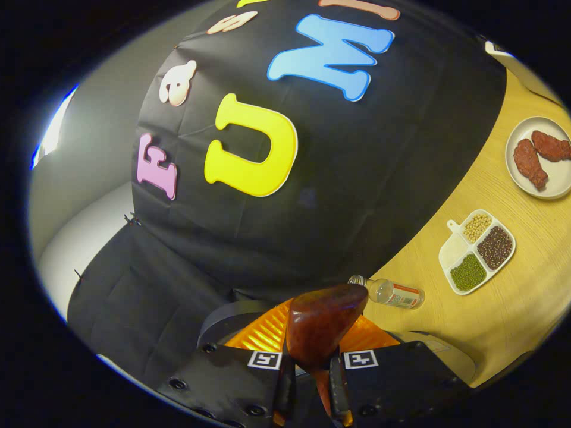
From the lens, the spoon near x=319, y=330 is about 6.1 cm away.
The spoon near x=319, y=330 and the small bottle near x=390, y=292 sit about 34.6 cm from each other.
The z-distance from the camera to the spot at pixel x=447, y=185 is 39.9 cm.
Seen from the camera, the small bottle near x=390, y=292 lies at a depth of 31.3 cm.
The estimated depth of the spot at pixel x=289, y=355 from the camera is 6.5 cm.
